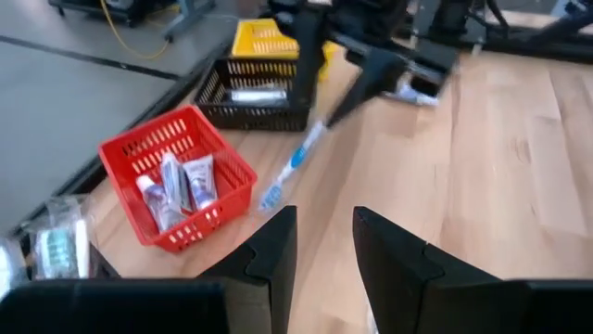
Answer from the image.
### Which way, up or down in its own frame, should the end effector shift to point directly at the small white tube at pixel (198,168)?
Move down.

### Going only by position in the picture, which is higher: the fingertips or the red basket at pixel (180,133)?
In the picture, the red basket at pixel (180,133) appears higher than the fingertips.

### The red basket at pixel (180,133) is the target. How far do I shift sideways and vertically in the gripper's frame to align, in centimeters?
The gripper should go 15.6 centimeters to the left and 2.7 centimeters down.

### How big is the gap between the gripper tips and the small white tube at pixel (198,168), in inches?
About 10.4 inches straight-line.

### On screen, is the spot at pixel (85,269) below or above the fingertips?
The spot at pixel (85,269) appears below the fingertips in the camera image.

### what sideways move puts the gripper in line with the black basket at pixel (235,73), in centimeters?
That's 10.5 centimeters to the left.

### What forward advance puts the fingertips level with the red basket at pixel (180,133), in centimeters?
About 26.1 centimeters along the axis.

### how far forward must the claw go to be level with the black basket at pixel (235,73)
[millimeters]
368 millimeters in the pointing direction.

